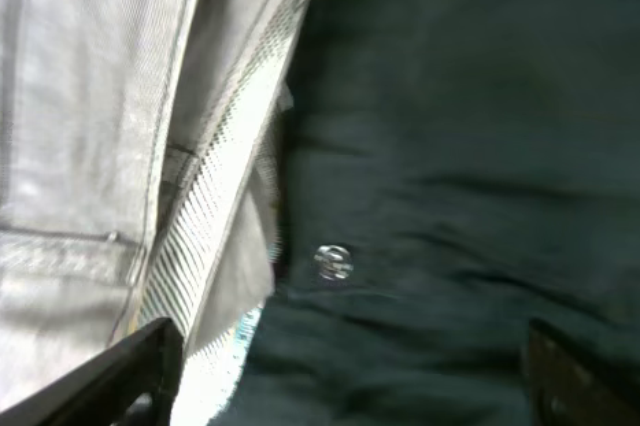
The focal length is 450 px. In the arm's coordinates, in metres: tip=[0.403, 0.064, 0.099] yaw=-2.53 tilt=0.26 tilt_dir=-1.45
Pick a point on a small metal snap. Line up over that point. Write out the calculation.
Small metal snap: at (333, 262)
Where the gripper would land: (322, 207)
Gap right in the image ≈ 0.005 m
Gap up in the image ≈ -0.028 m
Image right, in the arm's axes = (cos(yaw), sin(yaw)) = (cos(-2.53), sin(-2.53)) = (-0.819, -0.574)
Image up, in the arm's axes = (-sin(yaw), cos(yaw)) = (0.574, -0.819)
Move = gap right * image right + gap up * image up = 0.005 * (-0.819, -0.574) + (-0.028) * (0.574, -0.819) = (-0.020, 0.020) m
Target = tip + move = (0.403, 0.064) + (-0.020, 0.020) = (0.383, 0.084) m
Distance to move = sqrt((-0.020)^2 + 0.020^2) = 0.028 m
Lined up to begin with (within 0.02 m)? 0.028 >= 0.02, so no
